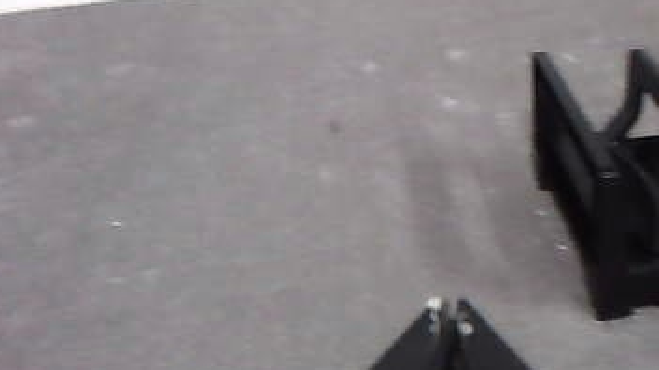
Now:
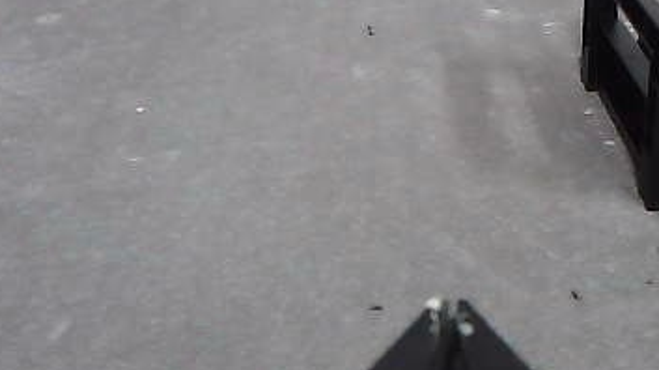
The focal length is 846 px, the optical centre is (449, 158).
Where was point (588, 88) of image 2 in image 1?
[542, 187]
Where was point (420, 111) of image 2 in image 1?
[385, 217]
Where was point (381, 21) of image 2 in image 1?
[345, 115]
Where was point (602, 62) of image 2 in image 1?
[553, 166]
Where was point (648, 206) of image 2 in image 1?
[598, 316]
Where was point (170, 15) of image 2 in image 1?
[141, 115]
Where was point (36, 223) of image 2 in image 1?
[24, 355]
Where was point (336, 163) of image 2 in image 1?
[308, 278]
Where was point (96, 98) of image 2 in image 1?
[73, 212]
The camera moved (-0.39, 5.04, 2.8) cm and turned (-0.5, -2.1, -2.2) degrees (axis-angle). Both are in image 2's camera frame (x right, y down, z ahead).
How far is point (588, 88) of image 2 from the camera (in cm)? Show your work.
In image 1: (542, 187)
Lens distortion: small
With the camera's turn undone = (542, 187) rotated by (0.5, 2.1, 2.2) degrees = (572, 184)
Parallax in y = 184 - 88 = 96 px
Pixels from centre = 184 - 158 = 26 px
Depth = (focal length × move down - pixels from centre × move ahead) / parallax = (846 × 5.04 - 26 × 2.8) / 96 = (4263.84 - 72.8) / 96 = 4191.04 / 96 = 43.7 cm
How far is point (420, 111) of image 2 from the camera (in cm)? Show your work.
In image 1: (385, 217)
Lens distortion: small
With the camera's turn undone = (385, 217) rotated by (0.5, 2.1, 2.2) degrees = (414, 208)
Parallax in y = 208 - 111 = 97 px
Pixels from centre = 208 - 158 = 50 px
Depth = (focal length × move down - pixels from centre × move ahead) / parallax = (846 × 5.04 - 50 × 2.8) / 97 = (4263.84 - 140) / 97 = 4123.84 / 97 = 42.5 cm
